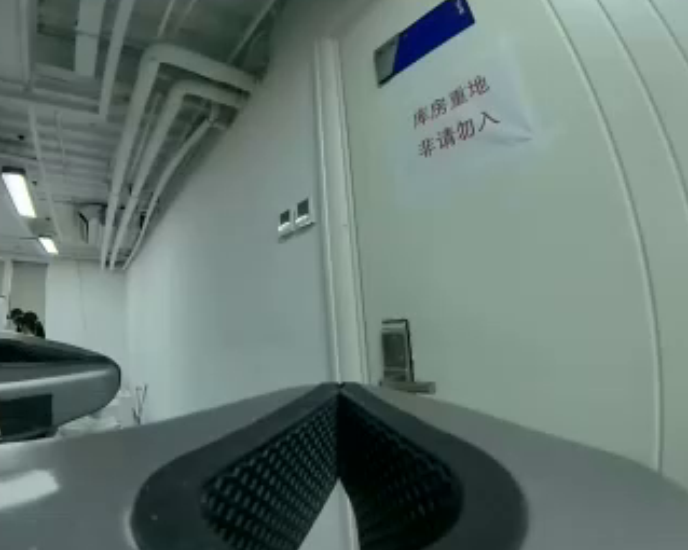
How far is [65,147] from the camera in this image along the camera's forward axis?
205.2 cm

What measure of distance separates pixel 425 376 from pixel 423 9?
0.836 m

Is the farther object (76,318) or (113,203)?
(76,318)

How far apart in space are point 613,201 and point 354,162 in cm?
58.9

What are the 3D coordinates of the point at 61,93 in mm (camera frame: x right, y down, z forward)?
(-1785, -1078, 1465)

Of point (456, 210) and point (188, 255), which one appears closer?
point (456, 210)

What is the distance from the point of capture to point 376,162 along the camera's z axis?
0.743 meters

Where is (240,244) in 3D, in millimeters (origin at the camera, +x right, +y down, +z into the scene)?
(-439, -123, 1340)

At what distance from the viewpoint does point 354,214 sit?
79.9cm

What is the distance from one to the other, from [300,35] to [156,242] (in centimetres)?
269.7

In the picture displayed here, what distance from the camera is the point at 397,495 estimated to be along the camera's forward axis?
2.98 inches

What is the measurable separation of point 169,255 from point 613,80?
2.832m

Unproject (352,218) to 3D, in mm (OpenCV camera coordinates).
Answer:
(22, -140, 805)

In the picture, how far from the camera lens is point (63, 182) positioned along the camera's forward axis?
2562mm

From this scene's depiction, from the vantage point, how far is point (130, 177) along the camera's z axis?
7.234 ft

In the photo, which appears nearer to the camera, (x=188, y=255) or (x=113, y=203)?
(x=188, y=255)

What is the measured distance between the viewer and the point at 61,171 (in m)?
2.376

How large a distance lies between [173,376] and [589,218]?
101.09 inches

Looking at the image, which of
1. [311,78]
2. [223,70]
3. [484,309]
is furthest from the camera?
[223,70]

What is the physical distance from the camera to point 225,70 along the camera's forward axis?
4.011 feet

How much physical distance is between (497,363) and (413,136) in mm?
484

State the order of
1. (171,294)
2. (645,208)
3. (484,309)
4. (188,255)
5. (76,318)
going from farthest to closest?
(76,318), (171,294), (188,255), (484,309), (645,208)

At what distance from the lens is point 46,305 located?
161.51 inches
